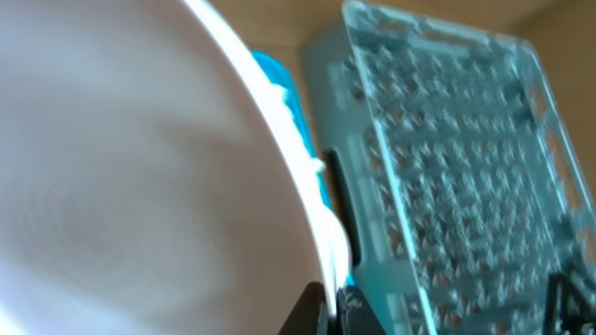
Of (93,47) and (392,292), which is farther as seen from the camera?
(392,292)

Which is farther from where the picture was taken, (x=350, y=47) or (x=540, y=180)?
(x=540, y=180)

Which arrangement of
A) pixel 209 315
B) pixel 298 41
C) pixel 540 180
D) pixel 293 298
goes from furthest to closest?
pixel 540 180
pixel 298 41
pixel 209 315
pixel 293 298

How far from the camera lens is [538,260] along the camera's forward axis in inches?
26.48

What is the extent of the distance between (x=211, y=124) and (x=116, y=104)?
1.42 inches

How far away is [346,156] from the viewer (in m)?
0.516

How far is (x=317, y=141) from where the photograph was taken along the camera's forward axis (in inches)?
21.64

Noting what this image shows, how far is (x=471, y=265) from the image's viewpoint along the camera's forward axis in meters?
0.580

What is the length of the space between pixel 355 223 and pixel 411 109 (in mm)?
207

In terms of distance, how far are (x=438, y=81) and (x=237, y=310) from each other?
0.605m

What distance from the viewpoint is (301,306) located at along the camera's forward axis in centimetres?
8.0

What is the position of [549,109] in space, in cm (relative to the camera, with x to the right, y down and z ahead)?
(48.8, -11.2, 75.4)

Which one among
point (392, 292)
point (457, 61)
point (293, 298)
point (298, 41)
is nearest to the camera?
point (293, 298)

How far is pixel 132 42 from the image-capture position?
114 mm

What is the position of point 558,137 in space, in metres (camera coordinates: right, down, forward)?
(0.500, -0.057, 0.746)

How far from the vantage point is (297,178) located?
0.088m

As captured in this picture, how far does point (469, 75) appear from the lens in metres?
0.700

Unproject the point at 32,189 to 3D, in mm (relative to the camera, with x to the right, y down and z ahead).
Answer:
(-91, 8, 150)

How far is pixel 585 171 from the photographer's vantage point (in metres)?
0.876

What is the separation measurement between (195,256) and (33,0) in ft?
0.291

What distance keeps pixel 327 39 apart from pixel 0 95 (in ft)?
1.463

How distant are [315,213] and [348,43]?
455 millimetres

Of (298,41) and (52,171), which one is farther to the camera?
(298,41)
